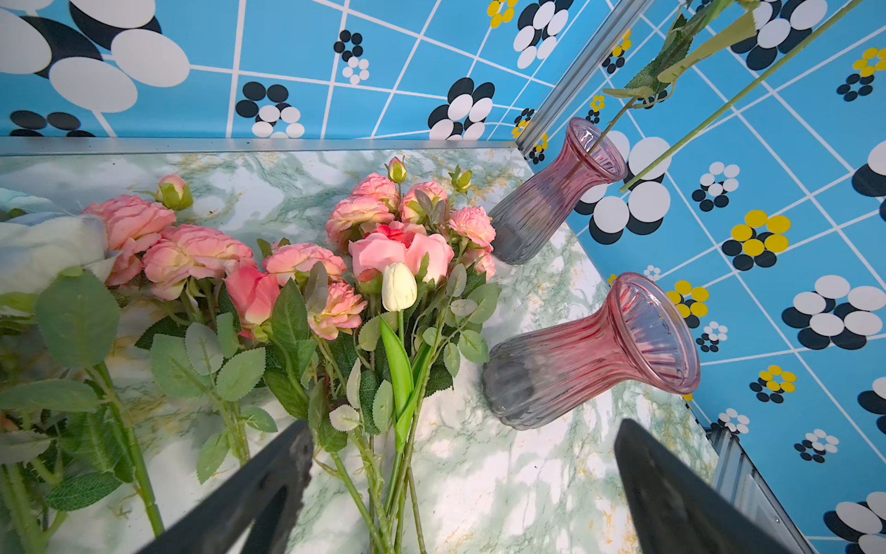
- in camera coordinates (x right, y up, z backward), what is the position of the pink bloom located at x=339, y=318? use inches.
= (-4.5, -2.1, -11.9)
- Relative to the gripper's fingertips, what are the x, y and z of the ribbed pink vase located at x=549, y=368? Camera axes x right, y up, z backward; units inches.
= (3.6, -2.0, -8.5)
